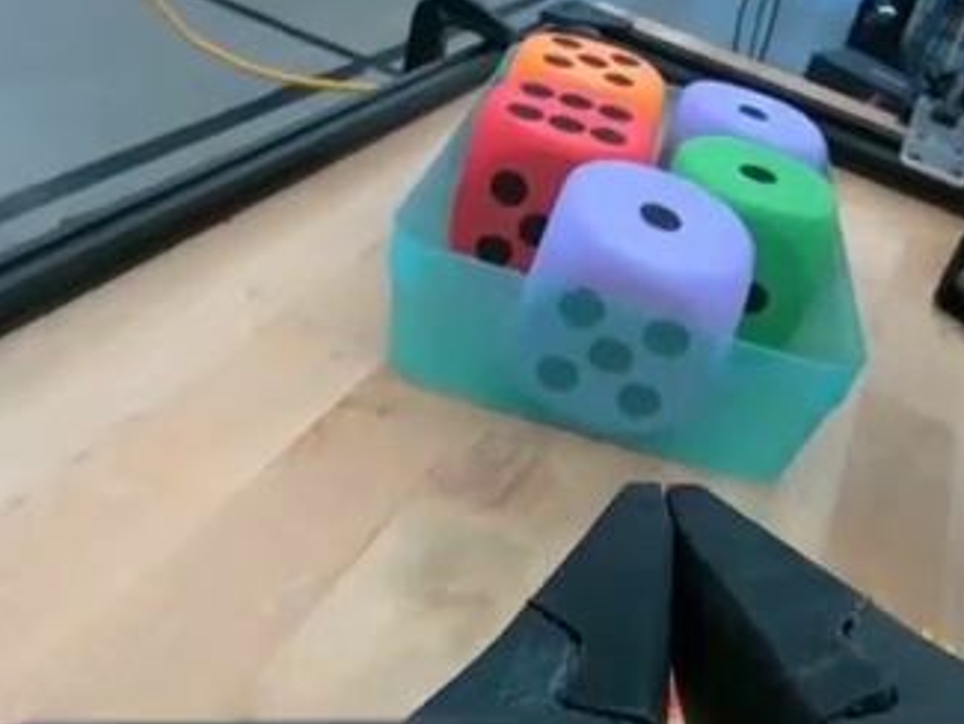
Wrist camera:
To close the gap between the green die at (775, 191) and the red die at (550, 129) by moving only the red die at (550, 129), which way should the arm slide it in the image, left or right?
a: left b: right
b
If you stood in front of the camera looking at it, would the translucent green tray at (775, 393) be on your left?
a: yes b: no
a
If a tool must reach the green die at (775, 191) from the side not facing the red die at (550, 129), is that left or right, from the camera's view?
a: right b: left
a
